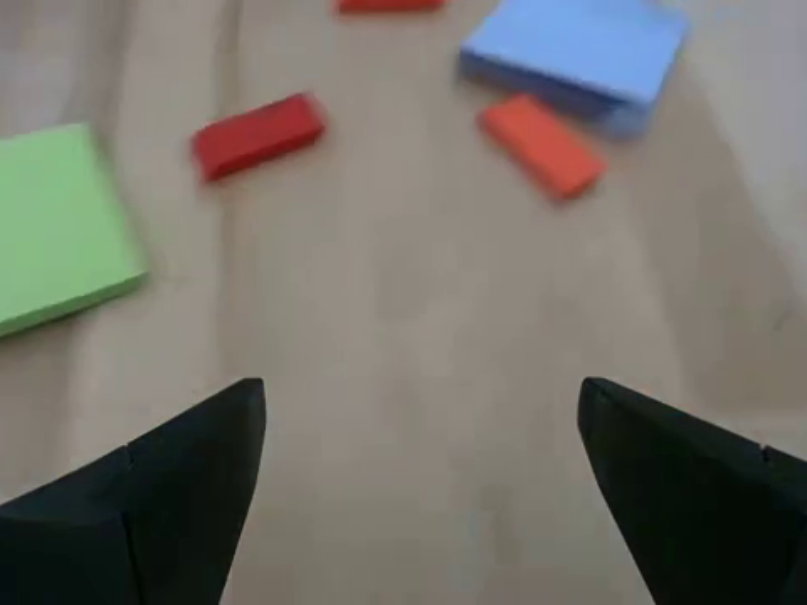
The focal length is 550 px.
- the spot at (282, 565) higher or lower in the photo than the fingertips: lower
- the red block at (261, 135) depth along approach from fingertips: 0.114 meters
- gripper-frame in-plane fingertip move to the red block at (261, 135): 0.050 meters to the left, 0.044 meters up
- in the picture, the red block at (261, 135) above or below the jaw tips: above
